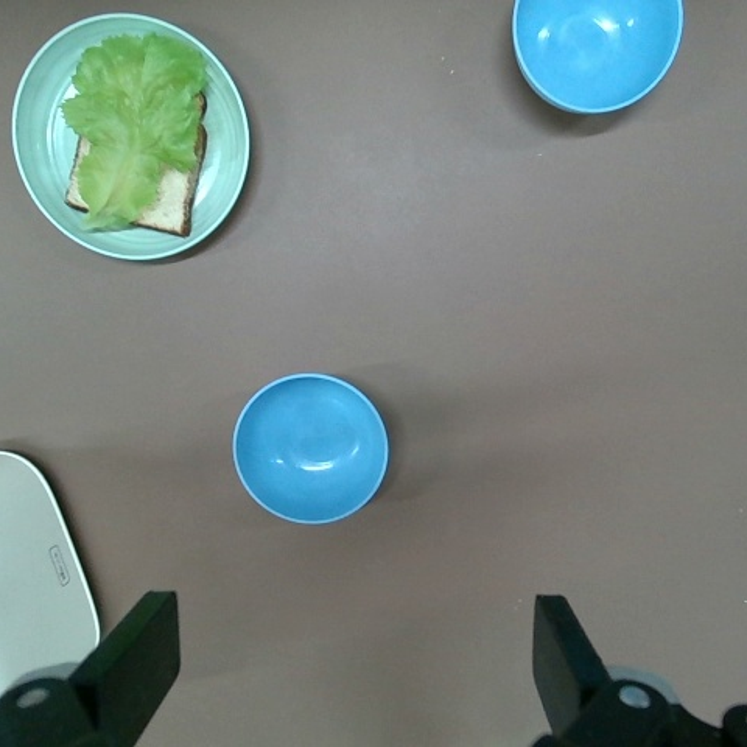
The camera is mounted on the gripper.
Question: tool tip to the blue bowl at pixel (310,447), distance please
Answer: about 41.0 cm

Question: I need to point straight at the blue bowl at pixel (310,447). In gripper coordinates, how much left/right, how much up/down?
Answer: left by 7.2 cm, then down by 3.6 cm

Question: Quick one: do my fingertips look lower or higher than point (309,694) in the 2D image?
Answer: higher

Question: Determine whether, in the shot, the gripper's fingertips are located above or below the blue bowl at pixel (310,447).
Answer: below

